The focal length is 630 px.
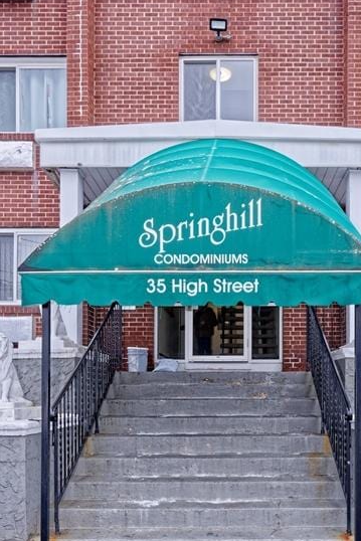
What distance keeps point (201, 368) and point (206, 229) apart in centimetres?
564

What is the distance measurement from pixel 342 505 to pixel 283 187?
3.07m

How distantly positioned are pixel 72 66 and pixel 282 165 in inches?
220

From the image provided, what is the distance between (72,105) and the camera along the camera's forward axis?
10618 millimetres

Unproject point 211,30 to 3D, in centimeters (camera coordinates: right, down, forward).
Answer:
(53, -406, 1088)

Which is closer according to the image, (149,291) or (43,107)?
(149,291)

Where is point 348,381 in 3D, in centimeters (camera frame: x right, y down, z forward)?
(188, 124, 695)

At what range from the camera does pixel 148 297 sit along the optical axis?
5.14m

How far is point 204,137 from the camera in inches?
293

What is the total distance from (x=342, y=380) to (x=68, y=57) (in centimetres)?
702

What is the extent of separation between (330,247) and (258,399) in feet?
9.99

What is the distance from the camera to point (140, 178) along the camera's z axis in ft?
19.2

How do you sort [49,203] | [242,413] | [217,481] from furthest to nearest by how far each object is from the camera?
[49,203] > [242,413] > [217,481]

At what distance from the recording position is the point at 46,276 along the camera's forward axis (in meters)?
5.20

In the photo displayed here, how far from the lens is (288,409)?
7.52 m

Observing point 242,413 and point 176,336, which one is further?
point 176,336

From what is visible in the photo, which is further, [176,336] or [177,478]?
[176,336]

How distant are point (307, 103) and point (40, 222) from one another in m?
4.89

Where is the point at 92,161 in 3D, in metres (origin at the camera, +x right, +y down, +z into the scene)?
(-1.05, -1.30, 7.65)

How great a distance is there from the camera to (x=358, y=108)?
34.0 feet

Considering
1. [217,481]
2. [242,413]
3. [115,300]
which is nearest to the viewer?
[115,300]

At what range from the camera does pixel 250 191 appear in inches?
206

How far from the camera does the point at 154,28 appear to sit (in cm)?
1094
